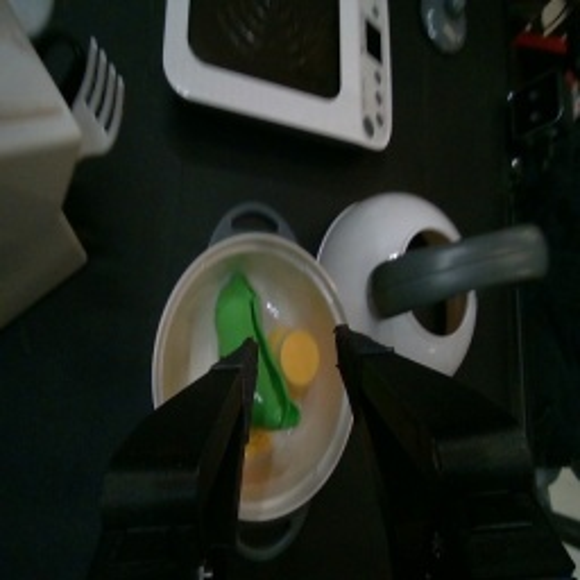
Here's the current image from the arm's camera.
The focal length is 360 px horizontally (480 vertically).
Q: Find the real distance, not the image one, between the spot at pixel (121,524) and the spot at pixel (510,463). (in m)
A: 0.078
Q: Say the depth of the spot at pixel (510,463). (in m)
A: 0.071
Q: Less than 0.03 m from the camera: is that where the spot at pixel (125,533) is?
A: No.
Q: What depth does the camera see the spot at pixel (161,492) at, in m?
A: 0.069
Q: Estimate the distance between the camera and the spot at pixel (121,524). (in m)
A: 0.068
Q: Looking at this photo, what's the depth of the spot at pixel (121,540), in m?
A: 0.068
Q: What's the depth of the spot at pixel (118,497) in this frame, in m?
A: 0.069
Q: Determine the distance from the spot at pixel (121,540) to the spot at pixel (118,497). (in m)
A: 0.006
